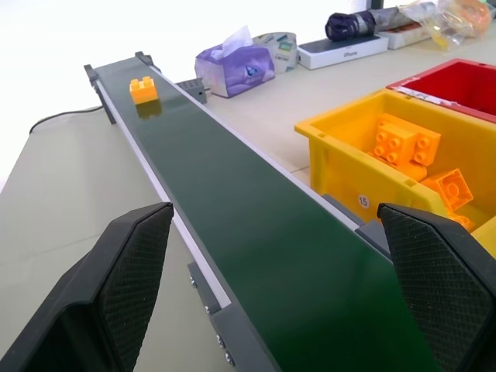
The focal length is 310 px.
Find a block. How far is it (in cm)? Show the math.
Position in the image: (143, 91)
Edge pixels: (130, 93), (155, 86)
Span in the image = √((155 − 130)² + (93 − 86)²) = 26 px
Physical span ≈ 3.3 cm
Depth = focal length × physical span / span in the image = 310 × 3.3 / 26 = 39.3 cm
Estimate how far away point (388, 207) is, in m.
0.099
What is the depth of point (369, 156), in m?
0.220
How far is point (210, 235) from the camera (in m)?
0.181
